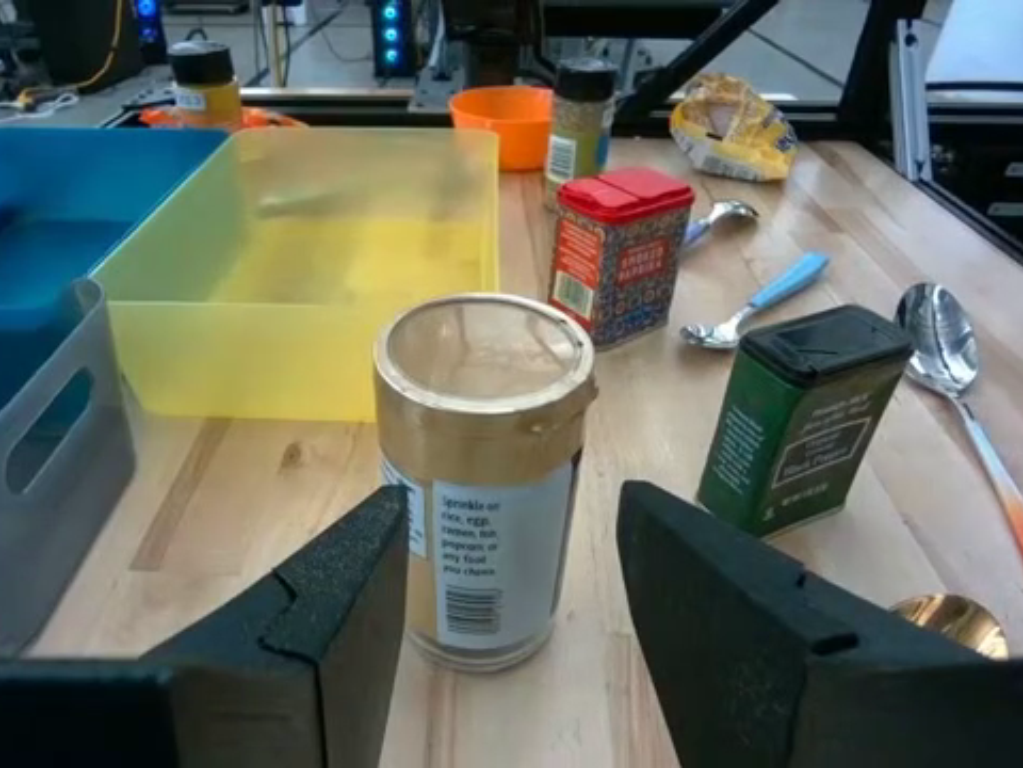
**Question:** Can you confirm whether the red tin at pixel (616, 257) is narrower than 0.05 metres?
**Answer:** no

**Question:** In the picture, would the green tin at pixel (802, 417) be moved right or left to get to the brown-lidded spice jar?
**Answer:** left

**Question:** The green tin at pixel (802, 417) is the destination. Which way should the red tin at pixel (616, 257) be pushed: left or right?
**Answer:** right

**Question:** which direction in depth does the green tin at pixel (802, 417) travel to get to the red tin at pixel (616, 257): farther from the camera or closer to it?
**Answer:** farther

**Question:** To reach where the brown-lidded spice jar sits, must the red tin at pixel (616, 257) move closer to the camera or farther from the camera?
**Answer:** closer

